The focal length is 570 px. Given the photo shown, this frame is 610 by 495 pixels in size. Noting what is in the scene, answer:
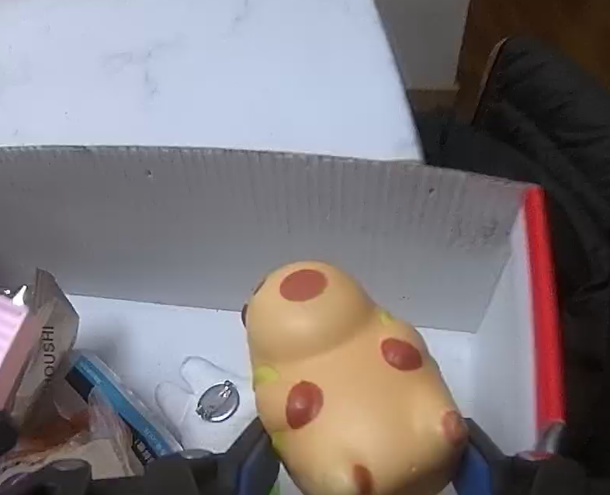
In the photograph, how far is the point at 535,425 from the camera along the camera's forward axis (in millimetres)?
144

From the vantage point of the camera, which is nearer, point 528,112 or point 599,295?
point 599,295

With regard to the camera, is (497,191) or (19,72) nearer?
(497,191)

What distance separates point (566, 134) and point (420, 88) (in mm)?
1147

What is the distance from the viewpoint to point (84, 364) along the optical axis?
0.24 m

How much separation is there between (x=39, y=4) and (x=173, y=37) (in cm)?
18.4

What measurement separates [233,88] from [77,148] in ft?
0.66

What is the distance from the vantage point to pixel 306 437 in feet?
0.36

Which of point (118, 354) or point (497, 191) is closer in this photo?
point (497, 191)

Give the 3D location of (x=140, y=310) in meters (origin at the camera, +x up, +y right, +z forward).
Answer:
(-0.031, -0.084, 0.286)

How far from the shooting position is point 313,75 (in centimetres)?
39.7

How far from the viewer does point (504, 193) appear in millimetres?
193

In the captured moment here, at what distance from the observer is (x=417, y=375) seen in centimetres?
11.5

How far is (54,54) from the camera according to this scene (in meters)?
0.44

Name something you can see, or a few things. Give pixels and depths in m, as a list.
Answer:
- black jacket [582,200]: 0.307 m
- white badge toy [206,398]: 0.234 m
- white marble table [109,53]: 0.429 m

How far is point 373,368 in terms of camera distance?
116mm

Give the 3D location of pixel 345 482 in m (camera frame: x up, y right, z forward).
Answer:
(-0.044, 0.007, 0.102)

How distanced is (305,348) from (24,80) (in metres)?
0.41
